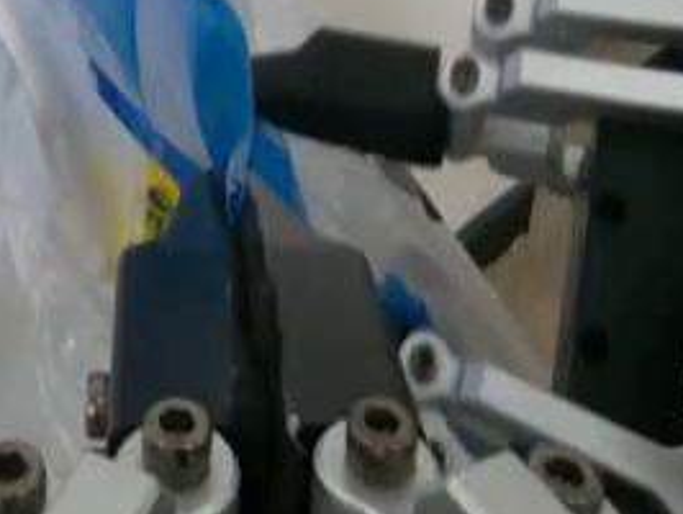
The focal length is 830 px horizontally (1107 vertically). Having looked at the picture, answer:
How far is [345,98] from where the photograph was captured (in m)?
0.186

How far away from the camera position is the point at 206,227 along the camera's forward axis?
0.129 metres

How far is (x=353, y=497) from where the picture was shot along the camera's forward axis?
0.295 feet

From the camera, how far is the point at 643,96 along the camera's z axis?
17.4cm

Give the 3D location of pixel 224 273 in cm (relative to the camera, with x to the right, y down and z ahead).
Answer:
(-1.6, 0.2, 11.9)

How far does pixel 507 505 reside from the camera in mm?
81

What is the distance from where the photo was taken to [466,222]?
0.783 metres

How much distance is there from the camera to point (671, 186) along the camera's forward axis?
174 mm

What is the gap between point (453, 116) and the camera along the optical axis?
0.187 m

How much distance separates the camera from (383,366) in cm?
10.7
